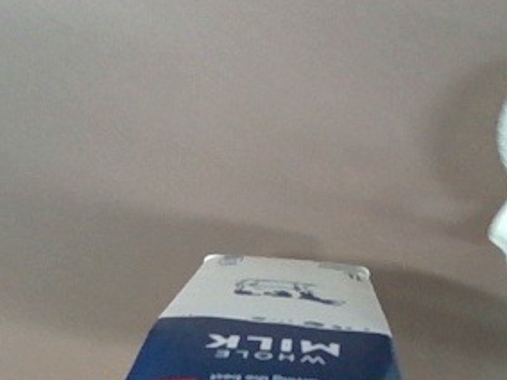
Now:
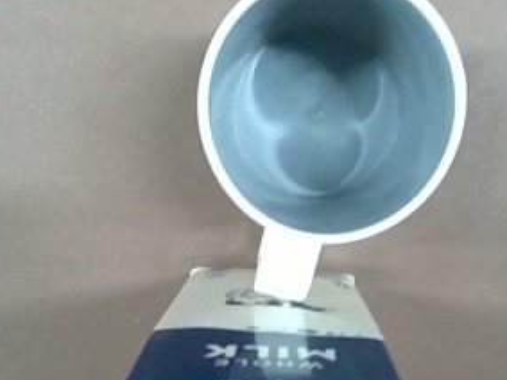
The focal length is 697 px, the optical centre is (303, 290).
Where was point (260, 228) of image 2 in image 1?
[493, 211]
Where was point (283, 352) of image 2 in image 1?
moved
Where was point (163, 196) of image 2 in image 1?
[423, 164]
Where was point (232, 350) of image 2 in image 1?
moved
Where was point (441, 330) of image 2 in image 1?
out of view
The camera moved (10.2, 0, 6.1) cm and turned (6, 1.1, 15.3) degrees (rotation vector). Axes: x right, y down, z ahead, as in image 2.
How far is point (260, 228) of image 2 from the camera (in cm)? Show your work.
Match in image 1: (493, 211)
Lens distortion: small
With the camera's turn undone = (493, 211) rotated by (-6, -1.1, -15.3) degrees = (460, 239)
Disparity in x = 460 - 260 = 200 px
Pixels from centre = 460 - 303 = 157 px
Depth = (focal length × move right - pixels from centre × move ahead) / disparity = (697 × 10.2 - 157 × 6.1) / 200 = (7109.4 - 957.7) / 200 = 6151.7 / 200 = 30.8 cm
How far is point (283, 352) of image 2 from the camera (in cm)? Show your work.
Match in image 1: it moved, so can't triangulate
Depth ≈ 17.6 cm
